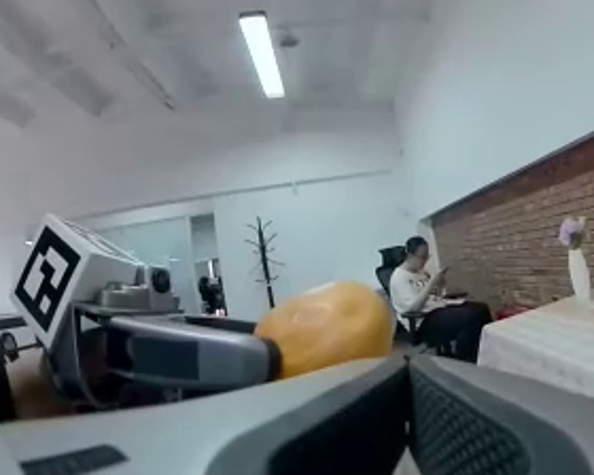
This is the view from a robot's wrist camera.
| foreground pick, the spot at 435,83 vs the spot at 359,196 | spot at 435,83 |
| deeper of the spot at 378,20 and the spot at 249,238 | spot at 249,238 |
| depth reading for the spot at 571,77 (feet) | 3 |
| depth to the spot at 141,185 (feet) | 15 |
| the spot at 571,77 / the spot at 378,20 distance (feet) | 7 |
